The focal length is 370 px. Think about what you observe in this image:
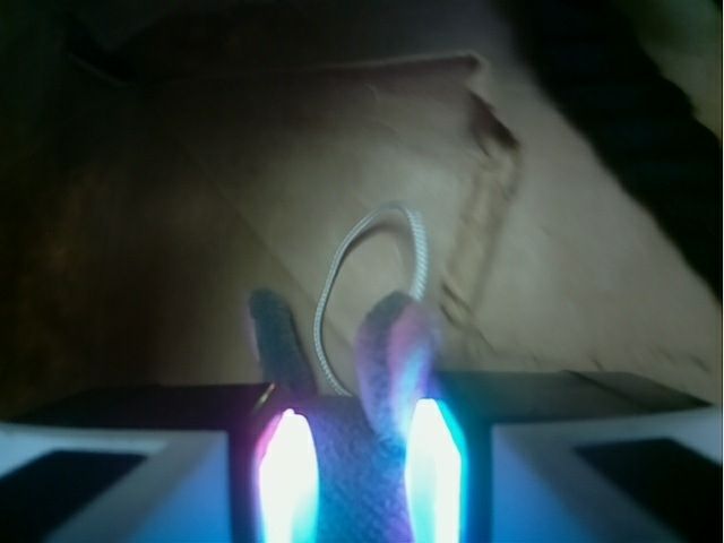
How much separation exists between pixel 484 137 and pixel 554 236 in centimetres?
2.7

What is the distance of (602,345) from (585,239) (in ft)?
0.077

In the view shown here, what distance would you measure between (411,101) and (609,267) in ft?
0.191

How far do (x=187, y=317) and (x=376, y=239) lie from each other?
1.97 inches

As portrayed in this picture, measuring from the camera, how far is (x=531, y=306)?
0.081 m

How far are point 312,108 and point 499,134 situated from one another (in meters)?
0.044

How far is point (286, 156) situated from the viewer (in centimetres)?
9.1

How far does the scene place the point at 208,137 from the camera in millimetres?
94

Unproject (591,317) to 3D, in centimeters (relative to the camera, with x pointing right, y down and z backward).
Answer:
(5.4, 0.9, -7.9)

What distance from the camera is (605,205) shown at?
0.261 ft

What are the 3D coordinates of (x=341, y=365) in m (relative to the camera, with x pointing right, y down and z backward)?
(-0.001, 0.020, -0.084)

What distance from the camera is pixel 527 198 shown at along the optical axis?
0.082 m

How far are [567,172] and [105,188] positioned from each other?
0.372ft

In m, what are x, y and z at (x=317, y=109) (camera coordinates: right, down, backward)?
(-0.006, -0.041, -0.090)

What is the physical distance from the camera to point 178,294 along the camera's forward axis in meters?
0.092

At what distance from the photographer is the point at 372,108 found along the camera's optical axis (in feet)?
0.288

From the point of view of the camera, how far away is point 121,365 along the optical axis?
9.2 cm

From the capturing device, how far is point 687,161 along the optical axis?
0.073 meters
